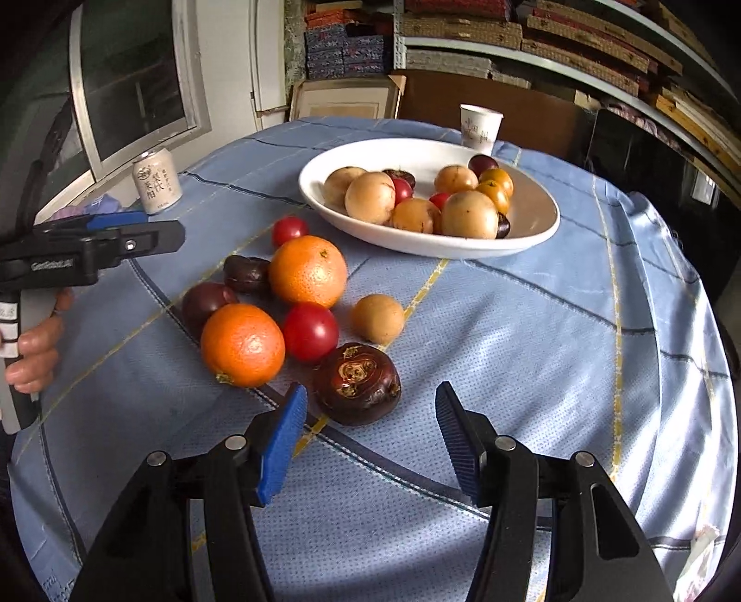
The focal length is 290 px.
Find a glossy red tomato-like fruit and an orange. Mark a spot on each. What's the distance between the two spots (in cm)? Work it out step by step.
Glossy red tomato-like fruit: at (310, 327), depth ≈ 14.0 cm
Orange: at (307, 268), depth ≈ 15.3 cm
Offset across the image ≈ 3.2 cm
Depth offset = 15.3 − 14.0 = 1.3 cm
Straight-line distance = √(offset across the image² + depth offset²) = √(3.2² + 1.3²) = 3.5 cm
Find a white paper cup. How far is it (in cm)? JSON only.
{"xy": [480, 124], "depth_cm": 35.9}
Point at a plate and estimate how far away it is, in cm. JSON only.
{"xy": [533, 216], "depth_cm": 23.9}
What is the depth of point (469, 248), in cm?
17.2
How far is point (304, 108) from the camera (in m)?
1.238
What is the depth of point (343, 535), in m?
0.097
